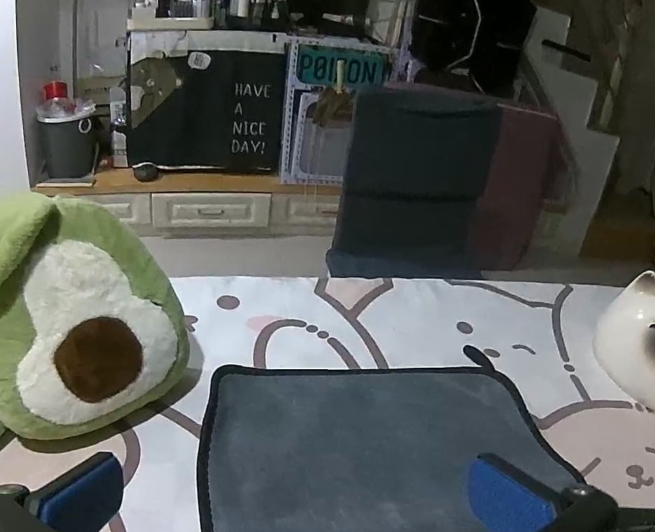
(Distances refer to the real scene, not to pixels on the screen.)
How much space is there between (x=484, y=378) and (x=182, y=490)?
302 mm

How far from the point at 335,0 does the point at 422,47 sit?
54.8cm

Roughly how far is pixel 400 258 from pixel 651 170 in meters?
2.369

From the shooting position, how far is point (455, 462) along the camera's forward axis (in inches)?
15.49

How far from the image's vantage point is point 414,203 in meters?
1.291

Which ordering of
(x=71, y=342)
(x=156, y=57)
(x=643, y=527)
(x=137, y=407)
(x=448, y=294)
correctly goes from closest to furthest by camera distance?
(x=643, y=527) < (x=71, y=342) < (x=137, y=407) < (x=448, y=294) < (x=156, y=57)

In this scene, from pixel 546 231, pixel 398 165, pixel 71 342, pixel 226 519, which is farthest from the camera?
pixel 546 231

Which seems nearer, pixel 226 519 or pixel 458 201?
pixel 226 519

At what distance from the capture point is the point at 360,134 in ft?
3.761

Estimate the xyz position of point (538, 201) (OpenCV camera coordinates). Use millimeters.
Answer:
(898, -292, 2112)

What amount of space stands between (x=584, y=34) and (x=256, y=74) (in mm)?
1418

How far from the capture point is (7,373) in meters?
0.319

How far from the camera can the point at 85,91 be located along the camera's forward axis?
2.072m

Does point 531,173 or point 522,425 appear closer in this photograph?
point 522,425

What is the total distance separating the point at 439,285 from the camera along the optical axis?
643 millimetres

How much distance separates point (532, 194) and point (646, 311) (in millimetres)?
1679

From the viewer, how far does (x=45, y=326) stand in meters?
0.335

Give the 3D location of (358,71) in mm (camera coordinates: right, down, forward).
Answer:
(125, -754, 1934)

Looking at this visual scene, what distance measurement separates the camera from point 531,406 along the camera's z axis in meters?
0.478

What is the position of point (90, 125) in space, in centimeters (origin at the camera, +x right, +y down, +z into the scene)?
(-94.7, -60.0, 193.8)

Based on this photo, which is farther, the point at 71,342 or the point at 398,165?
the point at 398,165

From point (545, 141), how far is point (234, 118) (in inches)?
48.54

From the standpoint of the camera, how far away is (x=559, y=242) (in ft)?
8.265
